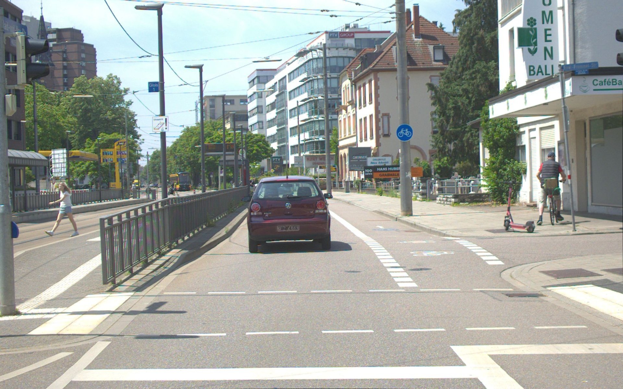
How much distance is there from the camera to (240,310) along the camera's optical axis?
41.8 feet

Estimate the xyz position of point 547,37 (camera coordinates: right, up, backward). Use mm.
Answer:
(7293, 4681, -34089)

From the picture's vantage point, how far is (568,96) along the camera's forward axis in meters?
26.5

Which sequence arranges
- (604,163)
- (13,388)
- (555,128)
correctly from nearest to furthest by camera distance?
(13,388) → (604,163) → (555,128)

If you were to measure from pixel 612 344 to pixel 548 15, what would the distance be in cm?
2542

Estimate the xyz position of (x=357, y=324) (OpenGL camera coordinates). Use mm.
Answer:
(494, -1366, -11451)

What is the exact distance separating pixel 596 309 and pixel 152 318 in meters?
4.97

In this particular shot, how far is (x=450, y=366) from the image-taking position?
28.8 feet

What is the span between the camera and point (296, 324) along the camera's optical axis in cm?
1146

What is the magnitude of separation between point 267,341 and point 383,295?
4170 millimetres

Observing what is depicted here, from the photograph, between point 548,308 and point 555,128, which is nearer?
point 548,308

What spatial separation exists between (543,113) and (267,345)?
24601 mm

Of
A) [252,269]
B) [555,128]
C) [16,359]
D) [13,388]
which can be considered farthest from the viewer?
[555,128]

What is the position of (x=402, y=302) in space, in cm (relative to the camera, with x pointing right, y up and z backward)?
(113, -134, -1346)

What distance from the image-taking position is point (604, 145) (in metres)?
31.8

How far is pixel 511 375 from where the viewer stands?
8564 millimetres

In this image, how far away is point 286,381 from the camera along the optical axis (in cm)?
831

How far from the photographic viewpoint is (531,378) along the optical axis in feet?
27.4

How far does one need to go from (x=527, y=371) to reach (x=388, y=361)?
3.78 ft

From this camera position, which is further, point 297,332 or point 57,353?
point 297,332

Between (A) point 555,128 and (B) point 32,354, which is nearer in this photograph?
(B) point 32,354

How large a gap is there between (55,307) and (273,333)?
11.7ft

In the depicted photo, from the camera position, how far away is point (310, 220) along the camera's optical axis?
67.8 ft
